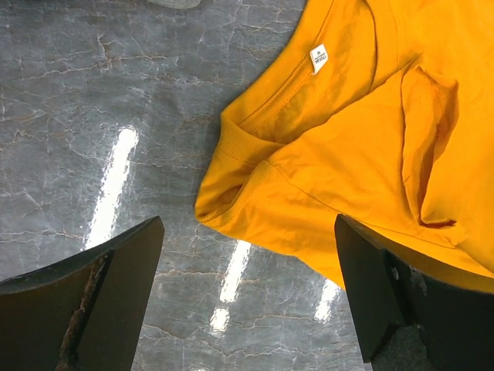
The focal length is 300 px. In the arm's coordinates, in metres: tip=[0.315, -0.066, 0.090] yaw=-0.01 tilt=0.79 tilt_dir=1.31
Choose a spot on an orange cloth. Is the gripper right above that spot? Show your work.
Orange cloth: pixel (380, 139)
Where the gripper would land: (227, 203)
Offset right in the image ≈ 0.125 m
Offset up in the image ≈ 0.044 m
Image right, in the arm's axes = (cos(yaw), sin(yaw)) = (cos(-0.01), sin(-0.01)) = (1.000, -0.010)
Image up, in the arm's axes = (-sin(yaw), cos(yaw)) = (0.010, 1.000)
Move = offset right × image right + offset up × image up = 0.125 × (1.000, -0.010) + 0.044 × (0.010, 1.000) = (0.125, 0.043) m
Goal = tip + move = (0.315, -0.066) + (0.125, 0.043) = (0.440, -0.023) m
Distance to move = √(0.125² + 0.043²) = 0.132 m
Lined up (within 0.02 m)? 0.132 ≥ 0.02, so no
